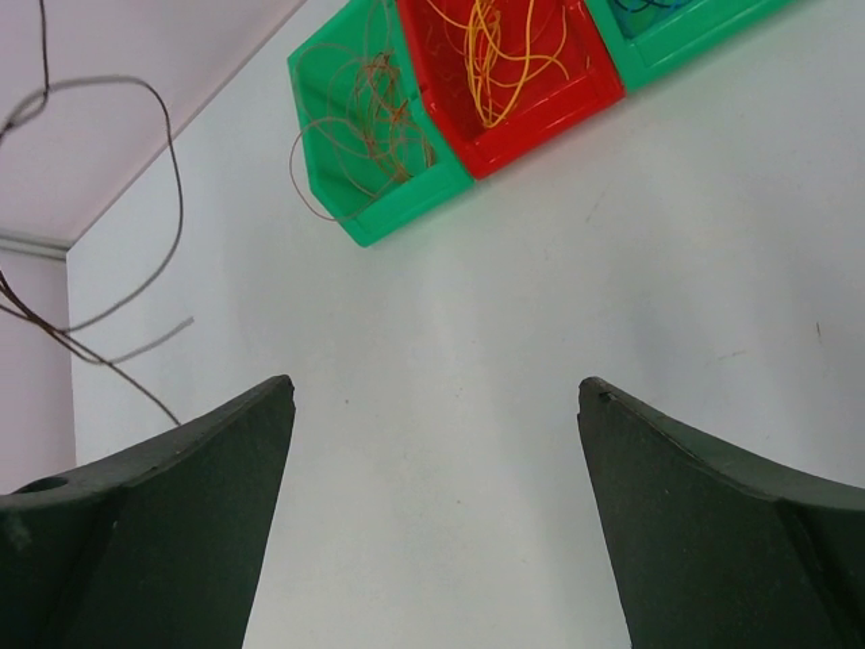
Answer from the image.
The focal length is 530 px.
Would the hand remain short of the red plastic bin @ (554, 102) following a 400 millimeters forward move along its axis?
no
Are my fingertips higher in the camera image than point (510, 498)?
Yes.
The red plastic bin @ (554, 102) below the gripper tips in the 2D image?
No.
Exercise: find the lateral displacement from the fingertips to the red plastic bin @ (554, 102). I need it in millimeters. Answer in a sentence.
Relative to the jaws, the side-to-side position of the red plastic bin @ (554, 102) is 80 millimeters to the right.
